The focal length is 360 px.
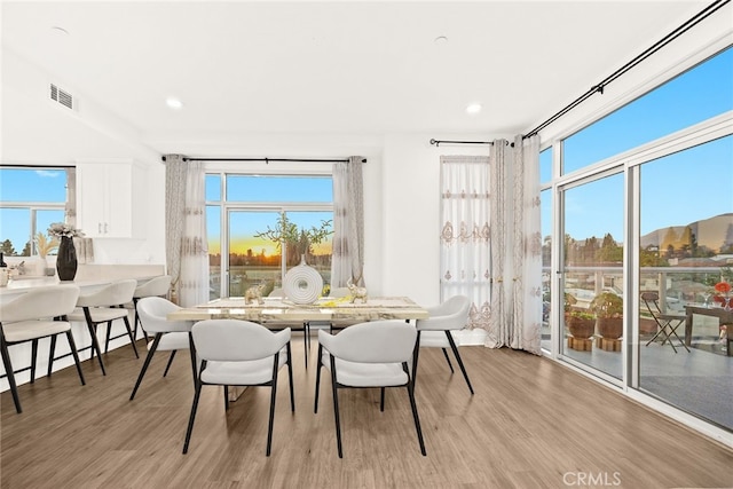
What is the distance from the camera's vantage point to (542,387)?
10.4 feet

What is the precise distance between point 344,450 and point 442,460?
577 millimetres

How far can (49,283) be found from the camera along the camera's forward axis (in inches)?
145

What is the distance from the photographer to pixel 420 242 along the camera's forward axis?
469 cm

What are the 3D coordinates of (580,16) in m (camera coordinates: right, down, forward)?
(1.45, -1.55, 2.45)

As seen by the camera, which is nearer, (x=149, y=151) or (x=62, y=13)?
(x=62, y=13)

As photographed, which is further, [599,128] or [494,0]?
[599,128]

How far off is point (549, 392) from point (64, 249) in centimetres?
509

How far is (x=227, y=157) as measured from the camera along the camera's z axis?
209 inches

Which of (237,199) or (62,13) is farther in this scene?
(237,199)

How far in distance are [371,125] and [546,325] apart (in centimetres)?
327

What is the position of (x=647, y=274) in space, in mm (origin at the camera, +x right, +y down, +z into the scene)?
(2236, 237, 2861)

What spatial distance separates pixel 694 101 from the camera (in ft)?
8.20

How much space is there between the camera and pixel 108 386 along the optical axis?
3.21 meters

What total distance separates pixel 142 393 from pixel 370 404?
194 cm

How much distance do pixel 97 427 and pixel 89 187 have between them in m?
3.84

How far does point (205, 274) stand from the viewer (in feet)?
17.5

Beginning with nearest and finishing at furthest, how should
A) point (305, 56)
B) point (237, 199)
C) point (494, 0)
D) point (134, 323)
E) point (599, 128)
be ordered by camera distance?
1. point (494, 0)
2. point (305, 56)
3. point (599, 128)
4. point (134, 323)
5. point (237, 199)

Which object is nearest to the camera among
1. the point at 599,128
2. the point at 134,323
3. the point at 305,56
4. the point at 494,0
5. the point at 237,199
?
the point at 494,0

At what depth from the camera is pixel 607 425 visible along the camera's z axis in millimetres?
2471

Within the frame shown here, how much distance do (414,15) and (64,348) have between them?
4.51 metres

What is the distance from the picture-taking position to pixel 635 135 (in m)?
3.02

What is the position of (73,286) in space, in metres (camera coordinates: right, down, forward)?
(-2.49, 0.36, 3.06)
